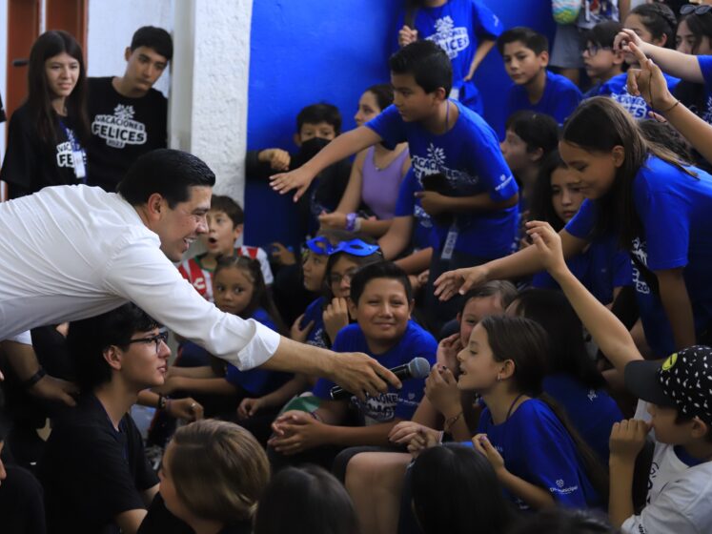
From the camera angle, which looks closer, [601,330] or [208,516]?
[208,516]

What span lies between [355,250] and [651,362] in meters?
2.10

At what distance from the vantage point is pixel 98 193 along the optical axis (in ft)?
11.9

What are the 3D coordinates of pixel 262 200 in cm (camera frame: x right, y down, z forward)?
(-57, -40, 713)

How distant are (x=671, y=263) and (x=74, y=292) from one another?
70.0 inches

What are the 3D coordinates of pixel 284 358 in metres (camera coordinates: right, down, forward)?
(-0.21, 0.27, 3.50)

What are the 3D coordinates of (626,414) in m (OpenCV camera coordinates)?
(0.95, 0.52, 4.14)

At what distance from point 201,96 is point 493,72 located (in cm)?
192

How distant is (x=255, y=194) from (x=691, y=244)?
3839 millimetres

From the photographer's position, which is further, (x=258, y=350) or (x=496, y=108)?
(x=496, y=108)

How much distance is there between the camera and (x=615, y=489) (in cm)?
332

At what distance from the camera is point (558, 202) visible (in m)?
4.82

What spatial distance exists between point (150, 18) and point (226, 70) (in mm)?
2078

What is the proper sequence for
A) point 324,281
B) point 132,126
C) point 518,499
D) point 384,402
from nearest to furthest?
1. point 518,499
2. point 384,402
3. point 324,281
4. point 132,126

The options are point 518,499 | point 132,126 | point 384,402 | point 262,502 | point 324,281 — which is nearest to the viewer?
point 262,502

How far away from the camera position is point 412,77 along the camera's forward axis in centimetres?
517

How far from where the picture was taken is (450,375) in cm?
397

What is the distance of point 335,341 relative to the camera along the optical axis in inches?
187

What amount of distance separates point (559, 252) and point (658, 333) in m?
0.60

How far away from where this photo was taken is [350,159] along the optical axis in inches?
269

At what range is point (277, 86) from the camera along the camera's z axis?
713cm

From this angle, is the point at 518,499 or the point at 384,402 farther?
the point at 384,402

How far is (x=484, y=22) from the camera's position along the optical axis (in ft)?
23.6
